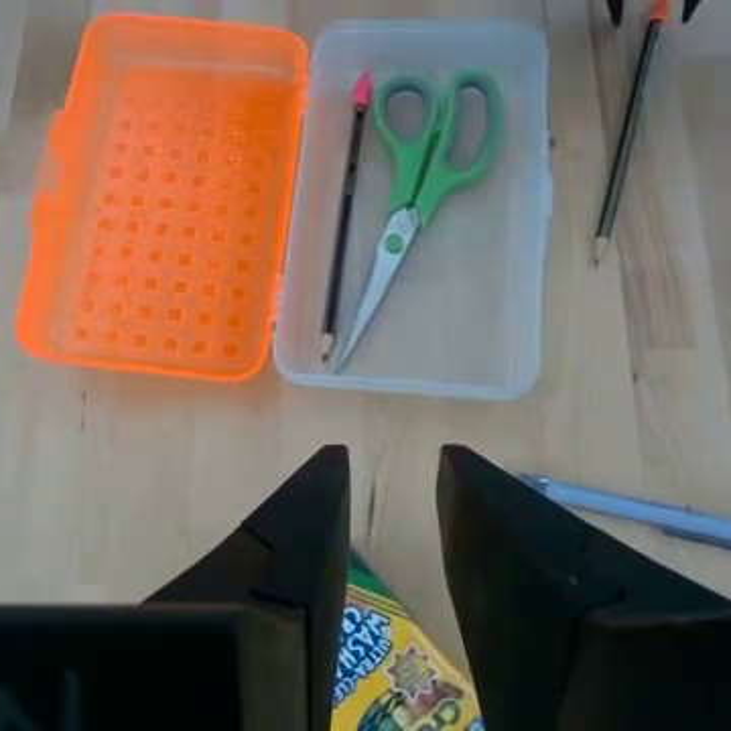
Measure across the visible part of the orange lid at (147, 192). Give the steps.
Actual size ≈ 14.0 cm
Endpoints: (42, 179), (289, 211)
Size in pixels = √((289 − 42)² + (211 − 179)²) = 249 px
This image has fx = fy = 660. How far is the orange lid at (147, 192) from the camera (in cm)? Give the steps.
Depth = focal length × actual size ÷ size in pixels = 660 × 14.0 ÷ 249 = 37.1 cm
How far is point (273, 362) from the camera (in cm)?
36.9
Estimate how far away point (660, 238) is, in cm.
36.3
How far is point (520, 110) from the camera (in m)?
0.392
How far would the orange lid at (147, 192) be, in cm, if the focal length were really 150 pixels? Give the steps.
Depth = focal length × actual size ÷ size in pixels = 150 × 14.0 ÷ 249 = 8.4 cm
